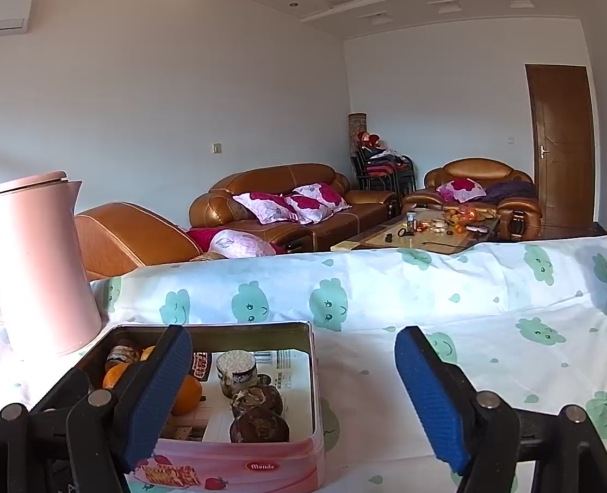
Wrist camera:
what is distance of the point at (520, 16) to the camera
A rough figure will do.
Roughly 9 feet.
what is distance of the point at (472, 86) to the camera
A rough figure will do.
Roughly 12 feet.
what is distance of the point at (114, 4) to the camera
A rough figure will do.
Roughly 6 feet.
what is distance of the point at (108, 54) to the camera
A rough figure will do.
Roughly 6 feet.
